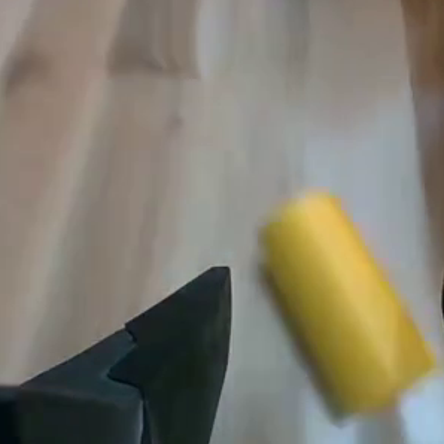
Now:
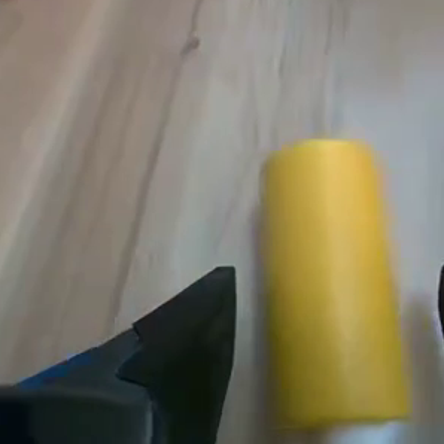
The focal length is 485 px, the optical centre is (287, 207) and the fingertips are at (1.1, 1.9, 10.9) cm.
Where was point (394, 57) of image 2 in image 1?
[342, 117]
